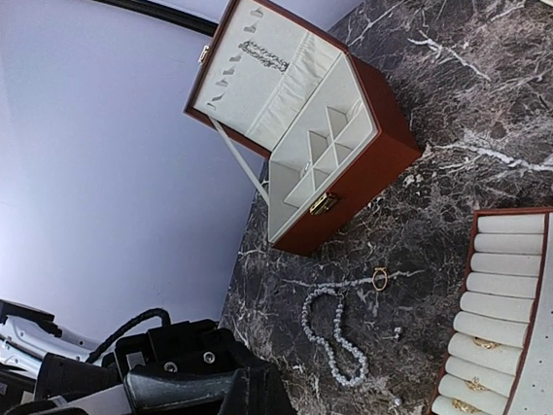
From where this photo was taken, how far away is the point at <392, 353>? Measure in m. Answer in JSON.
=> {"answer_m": 0.274}
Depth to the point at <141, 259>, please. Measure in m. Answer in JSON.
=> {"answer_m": 0.735}
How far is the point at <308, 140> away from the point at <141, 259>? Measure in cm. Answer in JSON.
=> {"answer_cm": 49.3}
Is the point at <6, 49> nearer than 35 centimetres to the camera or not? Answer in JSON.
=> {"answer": false}
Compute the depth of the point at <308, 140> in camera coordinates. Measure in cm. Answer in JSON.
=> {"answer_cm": 49.2}
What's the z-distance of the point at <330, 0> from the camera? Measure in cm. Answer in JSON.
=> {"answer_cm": 59.1}
